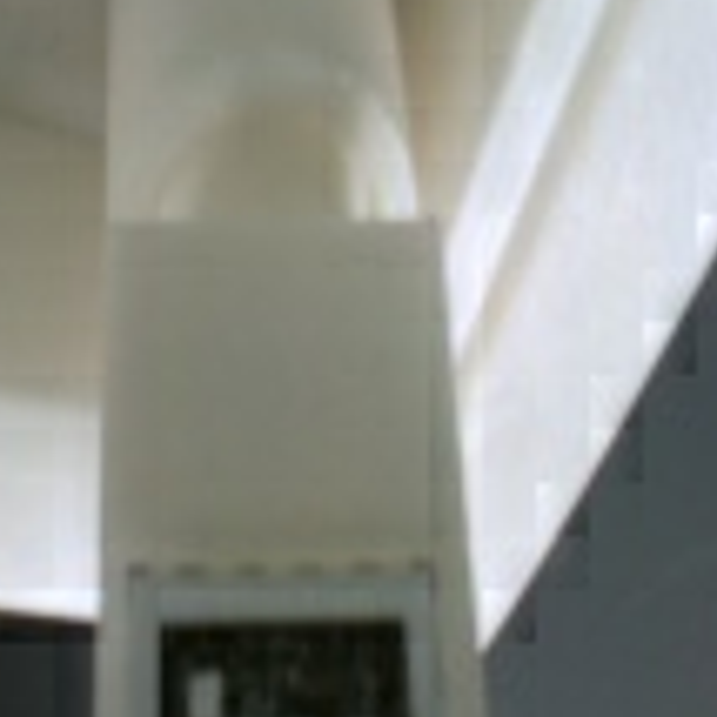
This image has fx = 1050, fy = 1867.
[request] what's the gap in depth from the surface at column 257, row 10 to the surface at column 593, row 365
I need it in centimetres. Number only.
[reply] 2.6
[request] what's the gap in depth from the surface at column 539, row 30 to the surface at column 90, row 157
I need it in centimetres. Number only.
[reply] 3.0
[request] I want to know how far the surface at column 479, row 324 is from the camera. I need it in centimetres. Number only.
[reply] 12.0
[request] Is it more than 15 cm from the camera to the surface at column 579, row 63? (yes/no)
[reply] No
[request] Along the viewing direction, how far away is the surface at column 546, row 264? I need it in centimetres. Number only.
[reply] 11.7
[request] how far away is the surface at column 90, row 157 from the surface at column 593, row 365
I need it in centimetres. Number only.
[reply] 6.3
